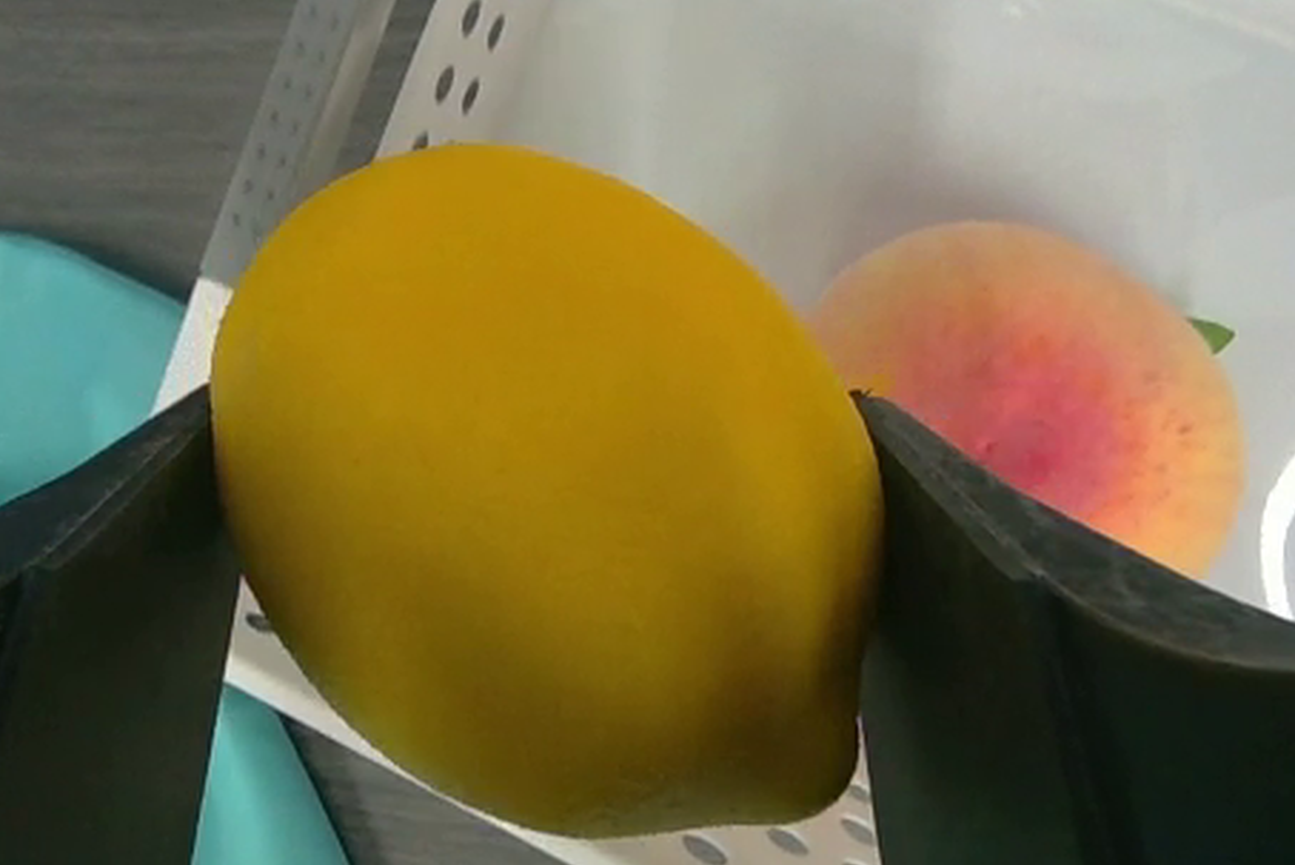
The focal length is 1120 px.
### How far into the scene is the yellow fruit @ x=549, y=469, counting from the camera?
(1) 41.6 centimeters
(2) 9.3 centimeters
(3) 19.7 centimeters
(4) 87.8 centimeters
(2)

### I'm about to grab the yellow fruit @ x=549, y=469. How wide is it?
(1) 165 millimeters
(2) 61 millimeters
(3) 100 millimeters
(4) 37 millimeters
(2)

